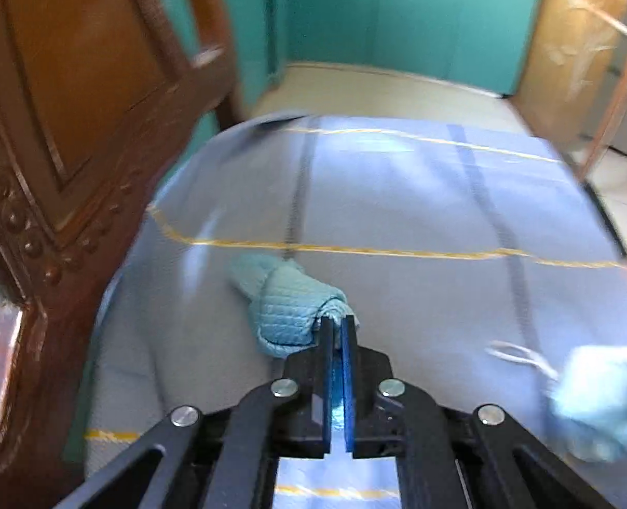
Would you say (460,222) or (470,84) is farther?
(470,84)

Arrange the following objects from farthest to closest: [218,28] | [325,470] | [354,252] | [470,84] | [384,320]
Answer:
[470,84]
[218,28]
[354,252]
[384,320]
[325,470]

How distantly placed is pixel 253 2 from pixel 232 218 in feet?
3.518

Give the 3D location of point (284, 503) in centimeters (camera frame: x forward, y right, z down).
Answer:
(11.2, -1.6, 11.3)

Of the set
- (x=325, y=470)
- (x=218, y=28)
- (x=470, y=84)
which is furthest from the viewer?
(x=470, y=84)

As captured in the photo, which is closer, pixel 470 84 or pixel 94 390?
pixel 94 390

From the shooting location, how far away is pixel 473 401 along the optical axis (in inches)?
5.41

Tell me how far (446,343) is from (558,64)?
1.519m

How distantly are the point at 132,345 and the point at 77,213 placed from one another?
8.0 cm

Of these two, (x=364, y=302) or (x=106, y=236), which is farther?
(x=364, y=302)

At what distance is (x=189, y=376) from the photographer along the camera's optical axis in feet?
0.491

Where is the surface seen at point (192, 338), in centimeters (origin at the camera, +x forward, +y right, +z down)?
(16.4, -6.7, 4.7)

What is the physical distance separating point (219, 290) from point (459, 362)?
0.143 m

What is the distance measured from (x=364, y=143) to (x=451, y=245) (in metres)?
0.130

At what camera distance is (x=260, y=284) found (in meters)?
0.178

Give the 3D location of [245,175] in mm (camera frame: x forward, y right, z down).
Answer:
(252, -56, -65)

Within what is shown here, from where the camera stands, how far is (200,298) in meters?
0.181

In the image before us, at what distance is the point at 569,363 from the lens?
0.140 metres

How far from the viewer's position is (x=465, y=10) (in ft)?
3.496

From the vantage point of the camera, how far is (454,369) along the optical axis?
0.150 meters

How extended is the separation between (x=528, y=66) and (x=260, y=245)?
177.5cm

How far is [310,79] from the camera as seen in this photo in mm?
1359

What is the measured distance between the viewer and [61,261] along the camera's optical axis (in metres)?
0.104
